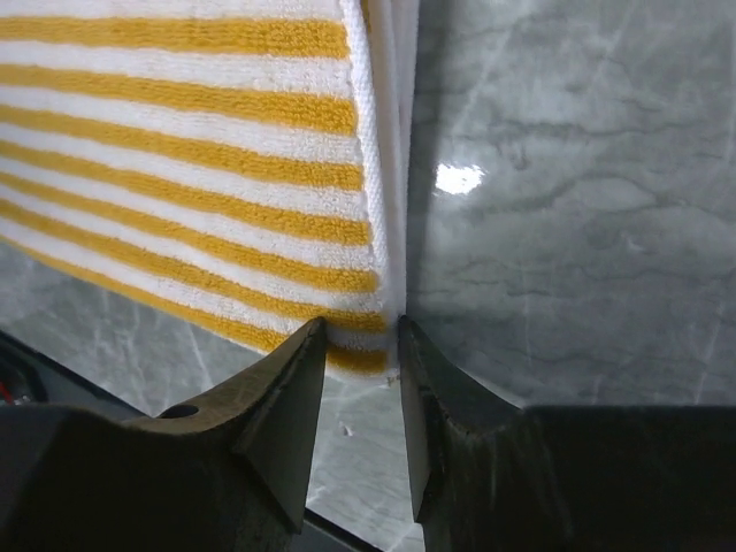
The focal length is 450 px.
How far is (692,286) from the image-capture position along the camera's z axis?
0.102 metres

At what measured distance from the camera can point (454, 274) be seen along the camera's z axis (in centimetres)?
13.4

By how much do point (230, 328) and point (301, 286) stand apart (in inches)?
1.96

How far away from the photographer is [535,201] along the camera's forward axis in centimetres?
11.3

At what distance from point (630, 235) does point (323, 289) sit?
0.091m

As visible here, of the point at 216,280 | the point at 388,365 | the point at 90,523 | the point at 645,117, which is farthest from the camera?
the point at 216,280

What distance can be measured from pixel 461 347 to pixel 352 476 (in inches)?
3.97

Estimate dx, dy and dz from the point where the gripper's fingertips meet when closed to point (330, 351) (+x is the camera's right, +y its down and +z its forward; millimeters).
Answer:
(-11, 9, 13)

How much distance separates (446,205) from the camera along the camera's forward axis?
12.5cm

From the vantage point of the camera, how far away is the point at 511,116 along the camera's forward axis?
4.23 inches

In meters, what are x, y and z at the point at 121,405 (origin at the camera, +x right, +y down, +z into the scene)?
(-0.185, 0.095, 0.323)

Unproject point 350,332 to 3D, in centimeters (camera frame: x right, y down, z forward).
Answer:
(-0.9, 2.0, 15.4)

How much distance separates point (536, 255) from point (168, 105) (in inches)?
5.15

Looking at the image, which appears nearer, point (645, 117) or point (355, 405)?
point (645, 117)

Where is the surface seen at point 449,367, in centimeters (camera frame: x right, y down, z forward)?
(1.6, 2.1, 10.1)

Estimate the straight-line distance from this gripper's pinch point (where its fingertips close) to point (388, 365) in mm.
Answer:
18

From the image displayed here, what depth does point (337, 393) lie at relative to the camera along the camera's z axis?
0.186m

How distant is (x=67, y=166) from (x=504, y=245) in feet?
0.641

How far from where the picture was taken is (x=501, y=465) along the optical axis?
4.1 centimetres

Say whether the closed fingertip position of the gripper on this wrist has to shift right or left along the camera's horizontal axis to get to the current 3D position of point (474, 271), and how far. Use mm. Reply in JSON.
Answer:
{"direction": "right", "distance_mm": 33}

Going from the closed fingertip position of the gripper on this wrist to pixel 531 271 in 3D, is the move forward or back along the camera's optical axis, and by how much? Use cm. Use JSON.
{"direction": "back", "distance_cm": 2.9}

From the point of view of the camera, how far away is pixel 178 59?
144 mm

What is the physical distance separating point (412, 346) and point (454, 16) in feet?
0.264

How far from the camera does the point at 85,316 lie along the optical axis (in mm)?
291

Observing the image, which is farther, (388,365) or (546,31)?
(388,365)

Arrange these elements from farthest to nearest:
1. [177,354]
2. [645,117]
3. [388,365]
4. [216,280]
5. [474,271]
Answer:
[177,354]
[216,280]
[388,365]
[474,271]
[645,117]
